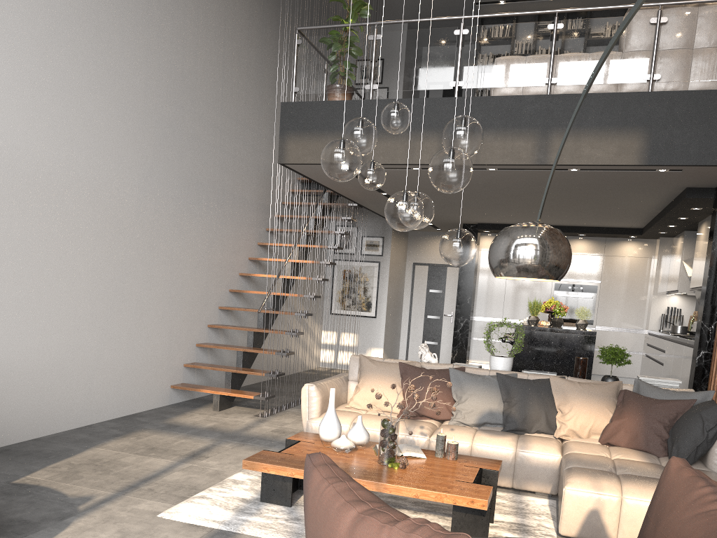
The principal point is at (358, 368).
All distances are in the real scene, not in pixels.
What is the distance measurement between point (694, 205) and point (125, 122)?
19.0ft

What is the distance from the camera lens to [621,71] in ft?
17.3

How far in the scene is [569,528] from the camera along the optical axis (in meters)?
3.65

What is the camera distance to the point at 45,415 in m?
5.21

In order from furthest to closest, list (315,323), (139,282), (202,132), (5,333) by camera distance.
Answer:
1. (315,323)
2. (202,132)
3. (139,282)
4. (5,333)

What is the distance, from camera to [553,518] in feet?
13.3

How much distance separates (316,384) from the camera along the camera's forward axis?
16.8 ft

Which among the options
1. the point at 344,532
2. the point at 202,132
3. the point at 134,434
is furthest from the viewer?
the point at 202,132

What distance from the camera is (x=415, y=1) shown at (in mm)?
9530

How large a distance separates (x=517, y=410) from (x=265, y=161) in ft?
17.8

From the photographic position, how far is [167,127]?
637cm

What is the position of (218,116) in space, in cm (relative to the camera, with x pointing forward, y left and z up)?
(725, 165, 298)

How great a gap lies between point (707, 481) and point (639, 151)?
413 cm

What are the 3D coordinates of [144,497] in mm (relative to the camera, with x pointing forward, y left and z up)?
(3940, 1375, -824)

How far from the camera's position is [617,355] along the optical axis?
5343 millimetres

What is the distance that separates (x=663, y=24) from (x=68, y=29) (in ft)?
16.2

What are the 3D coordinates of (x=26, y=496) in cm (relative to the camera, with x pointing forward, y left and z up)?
(381, 206, -79)

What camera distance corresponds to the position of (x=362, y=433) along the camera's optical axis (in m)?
4.06

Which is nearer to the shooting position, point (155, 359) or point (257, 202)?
point (155, 359)

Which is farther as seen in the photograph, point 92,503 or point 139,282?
point 139,282

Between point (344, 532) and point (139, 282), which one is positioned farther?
point (139, 282)

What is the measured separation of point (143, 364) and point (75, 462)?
1.99m

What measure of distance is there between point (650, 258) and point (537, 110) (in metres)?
5.08
